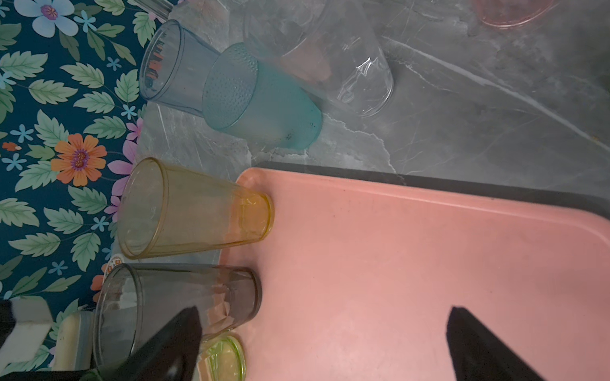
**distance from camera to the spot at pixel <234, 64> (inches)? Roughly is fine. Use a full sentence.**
From the viewpoint of this photo, the spot at pixel <234, 64> is 10 in away.

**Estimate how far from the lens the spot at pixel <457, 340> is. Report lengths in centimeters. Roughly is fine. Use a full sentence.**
Along the camera's viewing axis, the spot at pixel <457, 340> is 9 cm out.

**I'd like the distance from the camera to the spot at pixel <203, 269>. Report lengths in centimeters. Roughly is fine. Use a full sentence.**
The distance between the lens and the spot at pixel <203, 269> is 30 cm.

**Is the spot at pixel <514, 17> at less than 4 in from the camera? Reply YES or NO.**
NO

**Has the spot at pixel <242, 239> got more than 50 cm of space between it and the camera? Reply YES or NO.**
NO

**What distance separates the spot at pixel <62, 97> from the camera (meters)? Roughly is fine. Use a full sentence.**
The distance from the camera to the spot at pixel <62, 97> is 0.58 m.

